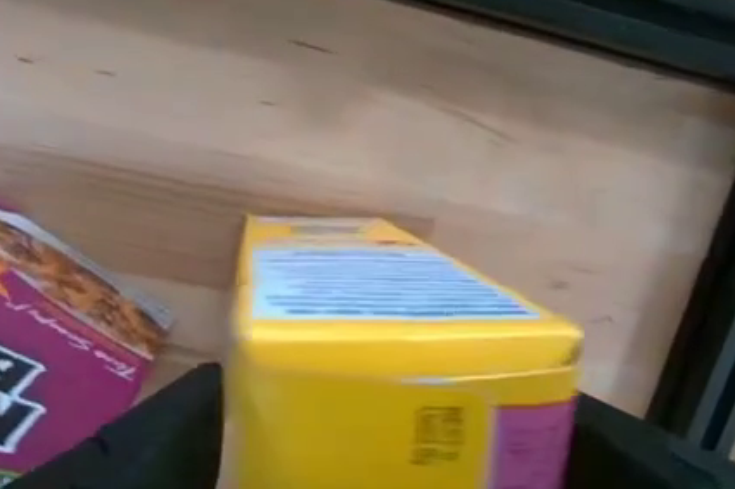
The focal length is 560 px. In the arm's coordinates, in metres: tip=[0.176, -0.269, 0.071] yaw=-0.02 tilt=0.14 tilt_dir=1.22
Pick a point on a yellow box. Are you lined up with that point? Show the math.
Yellow box: pixel (395, 415)
Where the gripper would land: (373, 388)
Offset right in the picture ≈ -0.002 m
Offset up in the picture ≈ 0.010 m (as if seen from straight overhead; perspective puts the point's pixel below the landing spot)
Picture right, in the arm's axes = (cos(yaw), sin(yaw)) = (cos(-0.02), sin(-0.02)) = (1.000, -0.020)
Picture up, in the arm's axes = (-sin(yaw), cos(yaw)) = (0.020, 1.000)
Move = offset right * picture right + offset up * picture up = -0.002 * (1.000, -0.020) + 0.010 * (0.020, 1.000) = (-0.002, 0.010) m
New position = tip + move = (0.176, -0.269) + (-0.002, 0.010) = (0.174, -0.259) m
Length of the move = sqrt((-0.002)^2 + 0.010^2) = 0.010 m
Lined up (within 0.02 m)? 0.010 < 0.02, so yes
